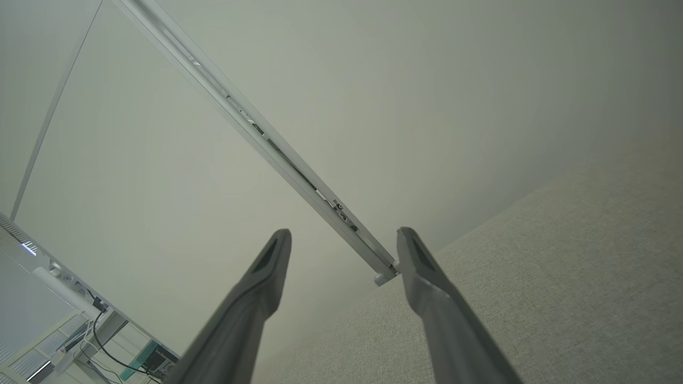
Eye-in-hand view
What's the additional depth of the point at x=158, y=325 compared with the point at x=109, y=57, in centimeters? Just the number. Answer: 39.8
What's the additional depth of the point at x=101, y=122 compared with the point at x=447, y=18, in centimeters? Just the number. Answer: 20.1
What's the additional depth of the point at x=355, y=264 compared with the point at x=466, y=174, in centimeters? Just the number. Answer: 15.3
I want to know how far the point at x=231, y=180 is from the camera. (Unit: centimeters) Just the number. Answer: 72.8
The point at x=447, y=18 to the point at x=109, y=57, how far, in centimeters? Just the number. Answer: 80.7
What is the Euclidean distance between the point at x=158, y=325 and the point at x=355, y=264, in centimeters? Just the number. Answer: 86.3
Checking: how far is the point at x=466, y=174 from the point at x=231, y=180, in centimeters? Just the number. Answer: 61.4
